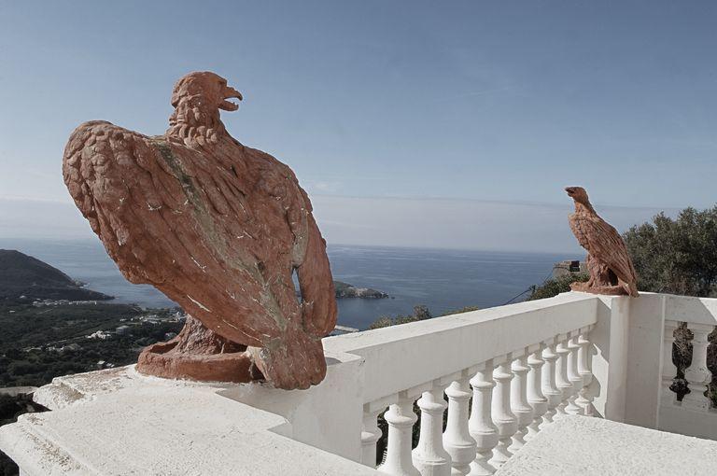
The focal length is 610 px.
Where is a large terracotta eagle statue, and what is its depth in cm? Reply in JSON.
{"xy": [211, 240], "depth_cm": 139.7}
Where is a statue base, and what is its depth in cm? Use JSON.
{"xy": [199, 357], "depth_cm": 159.2}
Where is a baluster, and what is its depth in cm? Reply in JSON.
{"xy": [502, 412], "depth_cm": 270.3}
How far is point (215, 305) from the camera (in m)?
1.420
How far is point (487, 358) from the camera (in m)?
2.606
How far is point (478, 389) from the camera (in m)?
2.569
